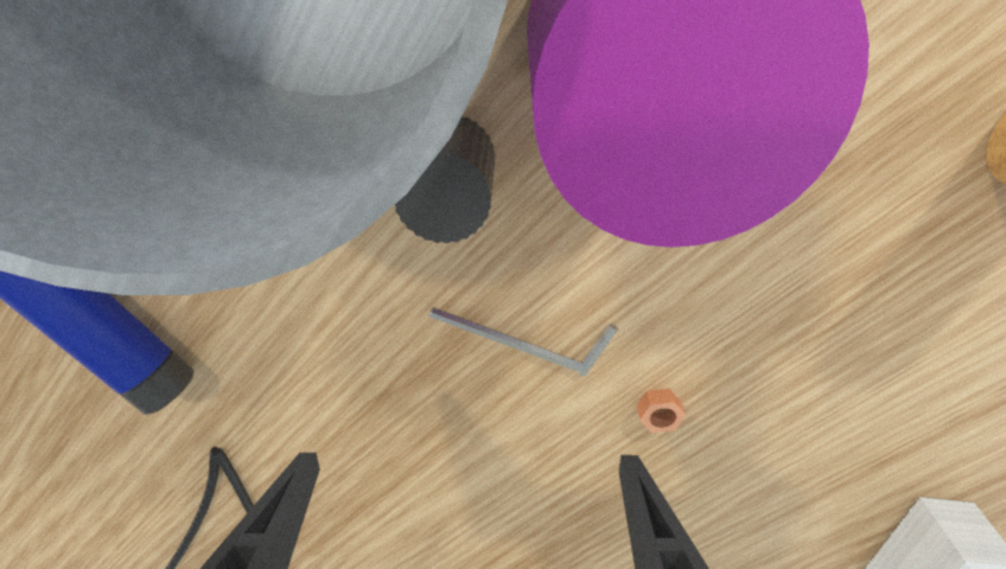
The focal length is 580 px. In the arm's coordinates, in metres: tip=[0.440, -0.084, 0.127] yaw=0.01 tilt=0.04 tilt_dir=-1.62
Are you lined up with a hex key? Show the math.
Hex key: pixel (528, 346)
Spot straight below the gripper: (482, 302)
Offset right in the image ≈ 0.014 m
Offset up in the image ≈ -0.014 m
Image right, in the arm's axes = (cos(yaw), sin(yaw)) = (cos(0.01), sin(0.01)) = (1.000, 0.010)
Image up, in the arm's axes = (-sin(yaw), cos(yaw)) = (-0.010, 1.000)
Move = offset right × image right + offset up × image up = 0.014 × (1.000, 0.010) + (-0.014) × (-0.010, 1.000) = (0.014, -0.014) m
Goal = tip + move = (0.440, -0.084) + (0.014, -0.014) = (0.454, -0.098) m
Distance to move = √(0.014² + (-0.014)²) = 0.01980 m
Lined up (within 0.02 m)? 0.01980 < 0.02, so yes
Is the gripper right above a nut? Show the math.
Nut: pixel (663, 417)
Spot straight below the gripper: (482, 302)
Offset right in the image ≈ 0.060 m
Offset up in the image ≈ -0.044 m
Image right, in the arm's axes = (cos(yaw), sin(yaw)) = (cos(0.01), sin(0.01)) = (1.000, 0.010)
Image up, in the arm's axes = (-sin(yaw), cos(yaw)) = (-0.010, 1.000)
Move = offset right × image right + offset up × image up = 0.060 × (1.000, 0.010) + (-0.044) × (-0.010, 1.000) = (0.060, -0.043) m
Goal = tip + move = (0.440, -0.084) + (0.060, -0.043) = (0.500, -0.127) m
Distance to move = √(0.060² + (-0.043)²) = 0.074 m
Lined up (within 0.02 m)? 0.074 ≥ 0.02, so no
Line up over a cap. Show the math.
Cap: pixel (452, 187)
Spot straight below the gripper: (482, 302)
Offset right in the image ≈ -0.004 m
Offset up in the image ≈ 0.048 m
Image right, in the arm's axes = (cos(yaw), sin(yaw)) = (cos(0.01), sin(0.01)) = (1.000, 0.010)
Image up, in the arm's axes = (-sin(yaw), cos(yaw)) = (-0.010, 1.000)
Move = offset right × image right + offset up × image up = -0.004 × (1.000, 0.010) + 0.048 × (-0.010, 1.000) = (-0.004, 0.048) m
Goal = tip + move = (0.440, -0.084) + (-0.004, 0.048) = (0.436, -0.036) m
Distance to move = √((-0.004)² + 0.048²) = 0.048 m
Lined up before moving (within 0.02 m)? 0.048 ≥ 0.02, so no
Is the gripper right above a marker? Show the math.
Marker: pixel (102, 339)
Spot straight below the gripper: (482, 302)
Offset right in the image ≈ -0.106 m
Offset up in the image ≈ -0.002 m
Image right, in the arm's axes = (cos(yaw), sin(yaw)) = (cos(0.01), sin(0.01)) = (1.000, 0.010)
Image up, in the arm's axes = (-sin(yaw), cos(yaw)) = (-0.010, 1.000)
Move = offset right × image right + offset up × image up = -0.106 × (1.000, 0.010) + (-0.002) × (-0.010, 1.000) = (-0.106, -0.003) m
Goal = tip + move = (0.440, -0.084) + (-0.106, -0.003) = (0.334, -0.087) m
Distance to move = √((-0.106)² + (-0.003)²) = 0.106 m
Lined up (within 0.02 m)? 0.106 ≥ 0.02, so no
